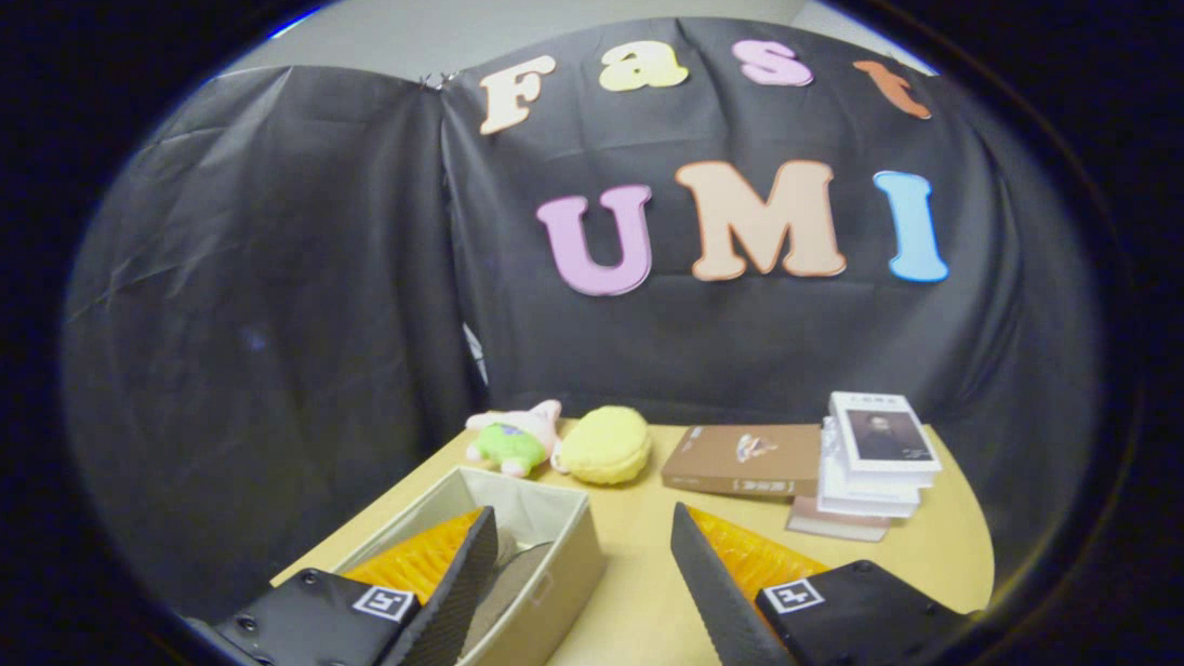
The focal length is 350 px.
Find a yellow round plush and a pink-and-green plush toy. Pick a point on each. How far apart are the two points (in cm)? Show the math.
Yellow round plush: at (602, 445), depth ≈ 60.6 cm
Pink-and-green plush toy: at (515, 437), depth ≈ 65.9 cm
Offset across the image ≈ 16.5 cm
Depth offset = 65.9 - 60.6 = 5.3 cm
Distance = √(offset across the image² + depth offset²) = √(16.5² + 5.3²) = 17.3 cm
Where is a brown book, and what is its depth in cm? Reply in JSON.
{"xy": [742, 460], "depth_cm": 55.2}
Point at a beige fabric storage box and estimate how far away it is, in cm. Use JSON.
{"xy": [547, 590], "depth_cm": 28.5}
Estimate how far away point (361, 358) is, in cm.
72.1
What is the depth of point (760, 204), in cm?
65.5
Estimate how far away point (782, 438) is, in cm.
57.2
